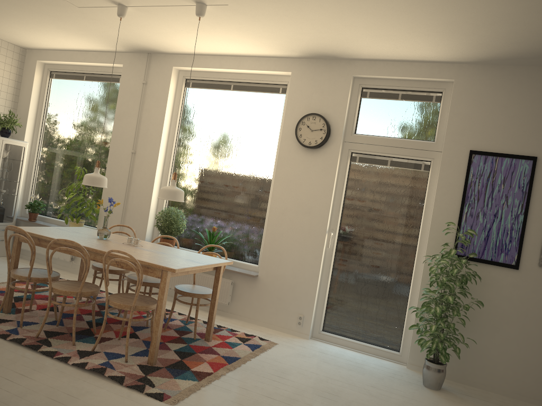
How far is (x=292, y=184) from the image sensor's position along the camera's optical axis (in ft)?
16.3

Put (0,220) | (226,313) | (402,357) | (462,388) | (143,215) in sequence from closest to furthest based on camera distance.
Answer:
(462,388) < (402,357) < (226,313) < (143,215) < (0,220)

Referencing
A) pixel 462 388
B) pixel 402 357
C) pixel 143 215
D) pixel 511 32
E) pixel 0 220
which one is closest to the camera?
pixel 511 32

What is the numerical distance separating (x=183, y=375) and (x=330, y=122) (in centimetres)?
282

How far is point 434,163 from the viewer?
4.50m

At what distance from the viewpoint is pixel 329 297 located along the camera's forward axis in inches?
192

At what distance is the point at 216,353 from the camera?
3943mm

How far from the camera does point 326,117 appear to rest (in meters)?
4.87

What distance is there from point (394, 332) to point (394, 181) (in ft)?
4.89

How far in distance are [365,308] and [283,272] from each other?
35.7 inches

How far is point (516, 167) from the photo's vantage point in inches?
163

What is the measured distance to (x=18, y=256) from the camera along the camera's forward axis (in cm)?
410

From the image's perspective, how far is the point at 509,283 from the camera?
4.12 meters

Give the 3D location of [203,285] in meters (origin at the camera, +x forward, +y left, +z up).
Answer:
(5.22, 0.75, -0.95)

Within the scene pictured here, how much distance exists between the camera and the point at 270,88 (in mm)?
5336

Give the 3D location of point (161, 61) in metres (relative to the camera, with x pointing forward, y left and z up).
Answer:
(5.75, 1.34, 1.70)

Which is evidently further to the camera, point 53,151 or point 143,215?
point 53,151

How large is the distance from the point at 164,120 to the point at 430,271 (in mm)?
3525

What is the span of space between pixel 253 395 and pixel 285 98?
10.5ft

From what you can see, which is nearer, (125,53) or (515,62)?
(515,62)

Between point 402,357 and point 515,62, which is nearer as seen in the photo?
point 515,62

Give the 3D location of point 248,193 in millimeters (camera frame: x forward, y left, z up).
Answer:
(5372, 257, 67)

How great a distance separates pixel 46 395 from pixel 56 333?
107 cm
